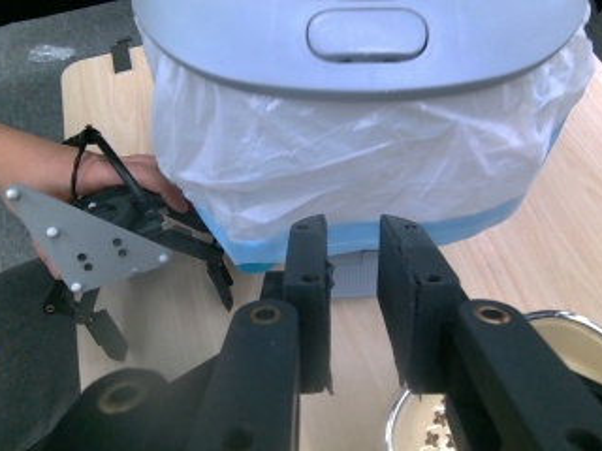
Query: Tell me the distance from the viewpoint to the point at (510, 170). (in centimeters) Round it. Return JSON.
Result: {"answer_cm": 17}
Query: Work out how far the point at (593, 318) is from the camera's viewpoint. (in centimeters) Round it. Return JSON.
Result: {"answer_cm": 33}
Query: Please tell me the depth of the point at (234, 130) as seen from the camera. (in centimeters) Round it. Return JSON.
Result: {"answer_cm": 16}
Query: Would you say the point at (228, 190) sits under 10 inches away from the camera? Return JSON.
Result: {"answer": true}
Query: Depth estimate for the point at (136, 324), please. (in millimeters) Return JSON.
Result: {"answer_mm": 353}
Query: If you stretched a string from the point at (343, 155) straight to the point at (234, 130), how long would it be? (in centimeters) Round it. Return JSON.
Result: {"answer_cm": 4}
